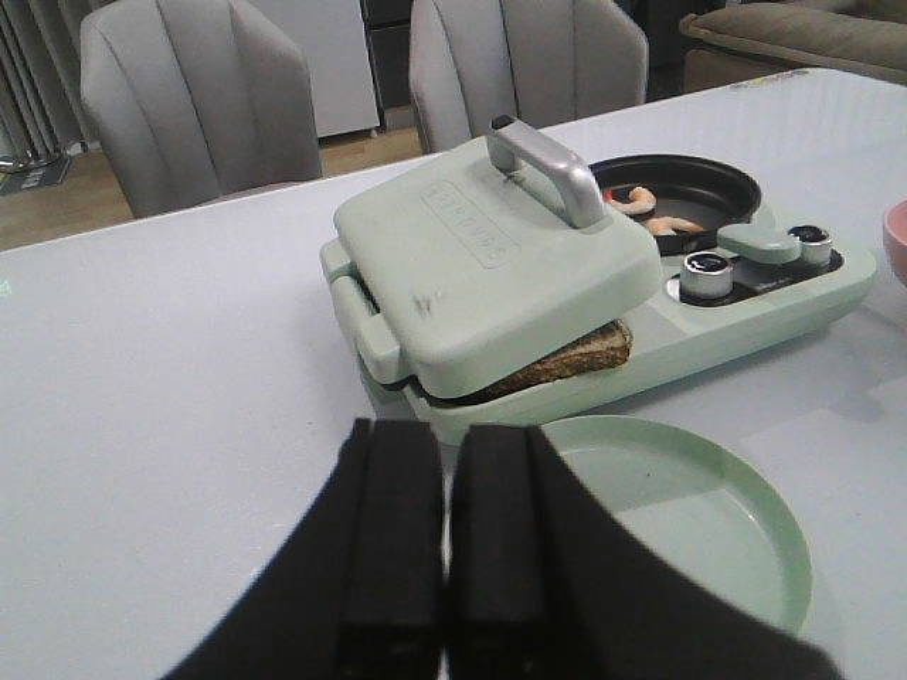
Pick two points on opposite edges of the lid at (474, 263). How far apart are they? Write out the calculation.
Physical span ≈ 18.7 cm
Edges: (346, 332), (600, 196)
Span in the image = √((600 − 346)² + (332 − 196)²) = 288 px
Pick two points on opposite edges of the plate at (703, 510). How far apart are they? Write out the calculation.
Physical span ≈ 15.4 cm
Edges: (572, 418), (810, 586)
Span in the image = √((810 − 572)² + (586 − 418)²) = 291 px
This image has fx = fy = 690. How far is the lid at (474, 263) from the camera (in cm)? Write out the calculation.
Depth = focal length × physical span ÷ span in the image = 690 × 18.7 ÷ 288 = 44.8 cm
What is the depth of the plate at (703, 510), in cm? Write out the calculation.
Depth = focal length × physical span ÷ span in the image = 690 × 15.4 ÷ 291 = 36.5 cm
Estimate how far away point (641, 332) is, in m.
0.451
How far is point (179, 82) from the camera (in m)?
1.610
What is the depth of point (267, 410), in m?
0.515
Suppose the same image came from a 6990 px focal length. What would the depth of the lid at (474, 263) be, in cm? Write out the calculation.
Depth = focal length × physical span ÷ span in the image = 6990 × 18.7 ÷ 288 = 453.9 cm
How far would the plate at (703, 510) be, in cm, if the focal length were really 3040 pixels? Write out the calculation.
Depth = focal length × physical span ÷ span in the image = 3040 × 15.4 ÷ 291 = 160.9 cm
